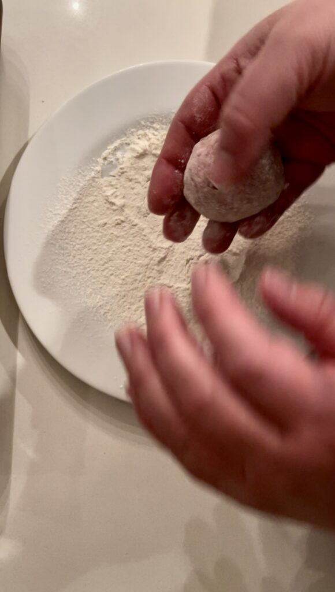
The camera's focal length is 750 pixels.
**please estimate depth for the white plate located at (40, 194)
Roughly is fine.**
Looks like 52 centimeters.

